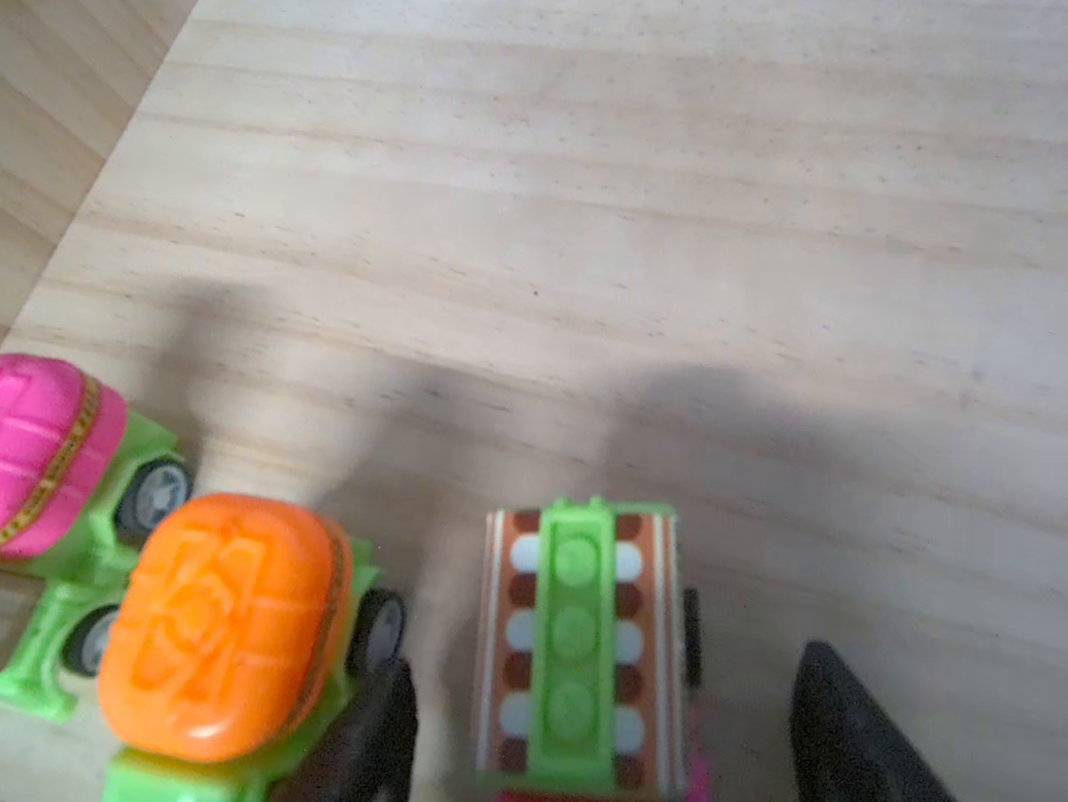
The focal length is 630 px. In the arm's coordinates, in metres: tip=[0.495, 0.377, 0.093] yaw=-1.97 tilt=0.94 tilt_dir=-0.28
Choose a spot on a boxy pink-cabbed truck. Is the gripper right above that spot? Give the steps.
Boxy pink-cabbed truck: at (577, 636)
Where the gripper would land: (582, 685)
Error right in the image ≈ 0.004 m
Error up in the image ≈ 0.005 m
Image right, in the arm's axes = (cos(yaw), sin(yaw)) = (cos(-1.97), sin(-1.97)) = (-0.389, -0.921)
Image up, in the arm's axes = (-sin(yaw), cos(yaw)) = (0.921, -0.389)
Move = error right × image right + error up × image up = 0.004 × (-0.389, -0.921) + 0.005 × (0.921, -0.389) = (0.003, -0.006) m
New position = tip + move = (0.495, 0.377) + (0.003, -0.006) = (0.498, 0.371) m
Length of the move = √(0.003² + (-0.006)²) = 0.007 m
Lined up (within 0.02 m)? 0.007 < 0.02, so yes
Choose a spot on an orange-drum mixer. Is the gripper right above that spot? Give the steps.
Orange-drum mixer: at (218, 622)
Where the gripper would land: (582, 685)
Error right in the image ≈ -0.041 m
Error up in the image ≈ 0.008 m
Image right, in the arm's axes = (cos(yaw), sin(yaw)) = (cos(-1.97), sin(-1.97)) = (-0.389, -0.921)
Image up, in the arm's axes = (-sin(yaw), cos(yaw)) = (0.921, -0.389)
Move = error right × image right + error up × image up = -0.041 × (-0.389, -0.921) + 0.008 × (0.921, -0.389) = (0.023, 0.035) m
New position = tip + move = (0.495, 0.377) + (0.023, 0.035) = (0.518, 0.412) m
Length of the move = √(0.023² + 0.035²) = 0.042 m
Lined up (within 0.02 m)? 0.042 ≥ 0.02, so no
